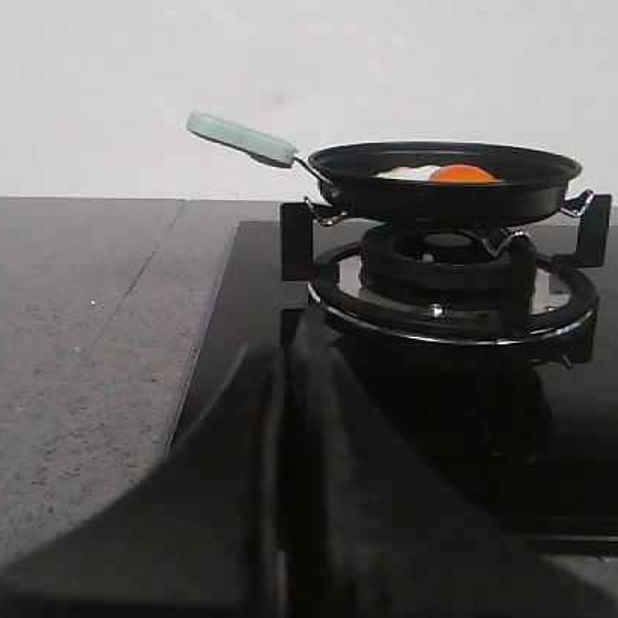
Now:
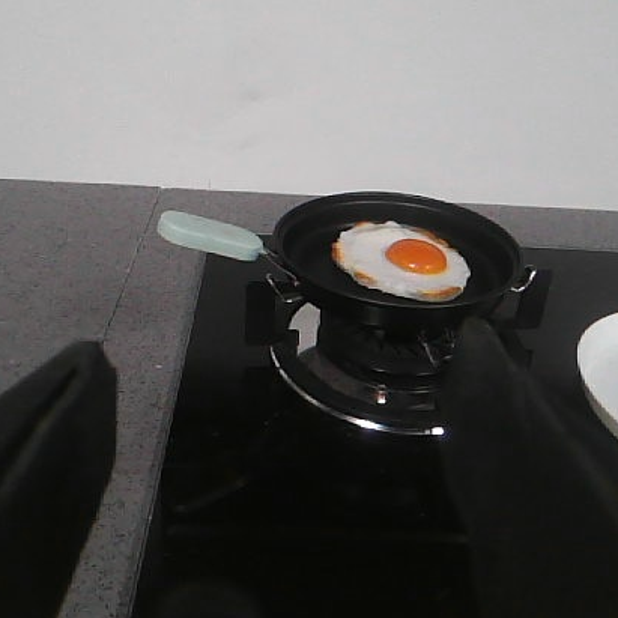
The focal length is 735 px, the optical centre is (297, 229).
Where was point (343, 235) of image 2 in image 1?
[383, 173]
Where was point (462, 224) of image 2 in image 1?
[507, 160]
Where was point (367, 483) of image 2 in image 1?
[430, 383]
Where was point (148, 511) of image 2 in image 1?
[178, 408]
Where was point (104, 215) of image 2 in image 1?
[128, 217]
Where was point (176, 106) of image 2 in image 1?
[202, 112]
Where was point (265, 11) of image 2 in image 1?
[289, 10]
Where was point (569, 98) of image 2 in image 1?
[601, 88]
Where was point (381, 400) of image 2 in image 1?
[437, 311]
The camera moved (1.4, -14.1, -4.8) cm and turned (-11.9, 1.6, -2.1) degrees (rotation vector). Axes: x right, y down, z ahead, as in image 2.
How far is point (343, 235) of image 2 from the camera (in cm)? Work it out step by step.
In image 1: (383, 173)
Lens distortion: small
Without the rotation = (383, 173) rotated by (11.9, -1.6, 2.1) degrees = (370, 18)
Shift in y = 18 - 235 = -217 px
Pixels from centre = 18 - 229 = -211 px
Depth = (focal length * move down - pixels from centre * move ahead) / shift = (735 * (-14.1) - (-211) * (-4.8)) / (-217) = (-10363.5 - 1012.8) / (-217) = -11376.3 / (-217) = 52.4 cm
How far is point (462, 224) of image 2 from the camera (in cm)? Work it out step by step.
In image 1: (507, 160)
Lens distortion: small
Without the rotation = (507, 160) rotated by (11.9, -1.6, 2.1) degrees = (498, 10)
Shift in y = 10 - 224 = -214 px
Pixels from centre = 10 - 229 = -219 px
Depth = (focal length * move down - pixels from centre * move ahead) / shift = (735 * (-14.1) - (-219) * (-4.8)) / (-214) = (-10363.5 - 1051.2) / (-214) = -11414.7 / (-214) = 53.3 cm
